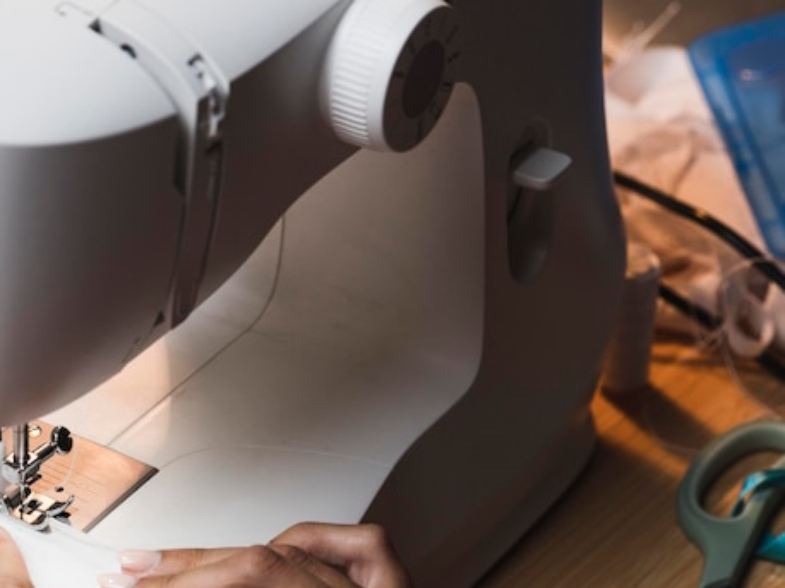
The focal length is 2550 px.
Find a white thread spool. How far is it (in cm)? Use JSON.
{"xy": [633, 324], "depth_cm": 97.8}
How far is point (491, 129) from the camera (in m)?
0.814
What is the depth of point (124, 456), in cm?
82.2
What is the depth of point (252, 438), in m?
0.840
